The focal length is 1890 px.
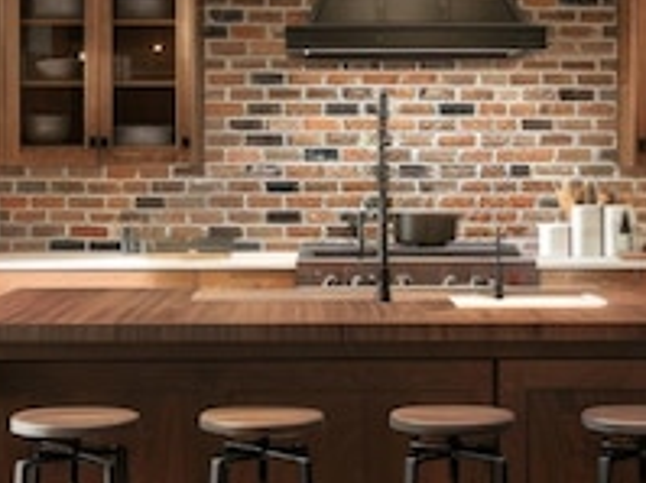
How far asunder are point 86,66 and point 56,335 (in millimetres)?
3233

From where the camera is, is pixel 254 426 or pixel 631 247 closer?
pixel 254 426

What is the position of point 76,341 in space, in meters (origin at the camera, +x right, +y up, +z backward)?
(-0.66, -0.27, -5.14)

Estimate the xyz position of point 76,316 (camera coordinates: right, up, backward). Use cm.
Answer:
(-68, -21, -528)

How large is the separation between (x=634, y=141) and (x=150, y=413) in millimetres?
3645

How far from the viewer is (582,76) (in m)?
8.63

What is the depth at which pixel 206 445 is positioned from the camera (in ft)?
17.5

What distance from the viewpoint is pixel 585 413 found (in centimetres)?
502

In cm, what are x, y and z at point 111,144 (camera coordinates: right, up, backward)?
(-91, 42, -820)

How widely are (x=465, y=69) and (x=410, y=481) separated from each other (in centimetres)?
403

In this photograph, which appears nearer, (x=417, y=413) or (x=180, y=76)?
(x=417, y=413)

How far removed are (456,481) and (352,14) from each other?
10.3 ft

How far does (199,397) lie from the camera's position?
533 cm

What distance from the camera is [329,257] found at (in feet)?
25.9

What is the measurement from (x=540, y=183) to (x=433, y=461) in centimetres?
358

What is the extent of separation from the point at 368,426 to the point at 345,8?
272cm

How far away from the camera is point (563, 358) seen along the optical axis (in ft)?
17.3

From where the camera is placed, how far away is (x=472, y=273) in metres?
7.64

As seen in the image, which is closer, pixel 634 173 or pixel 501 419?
pixel 501 419

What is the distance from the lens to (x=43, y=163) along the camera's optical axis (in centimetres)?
829

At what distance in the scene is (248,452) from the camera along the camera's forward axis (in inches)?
198
